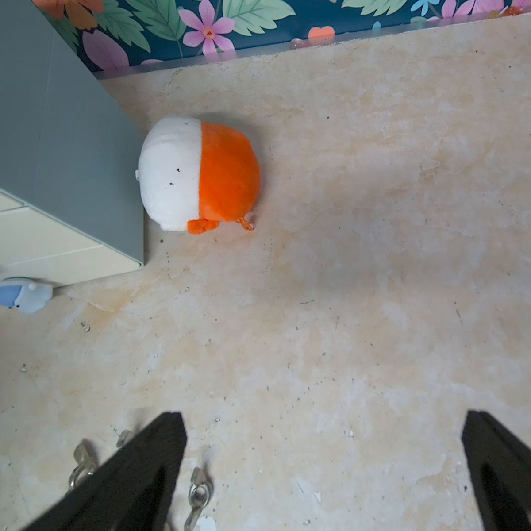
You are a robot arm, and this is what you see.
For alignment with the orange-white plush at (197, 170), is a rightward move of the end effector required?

nope

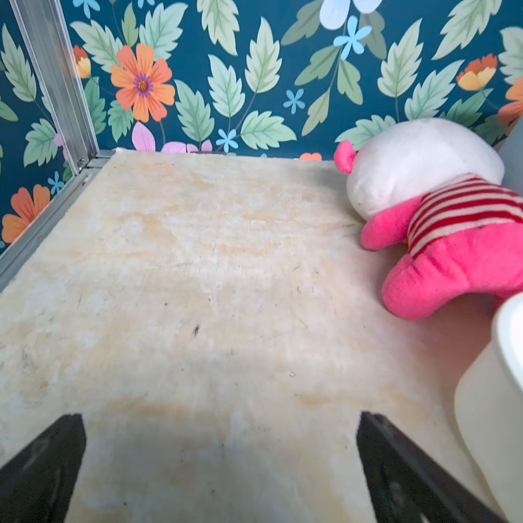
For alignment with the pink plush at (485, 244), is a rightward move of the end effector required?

yep

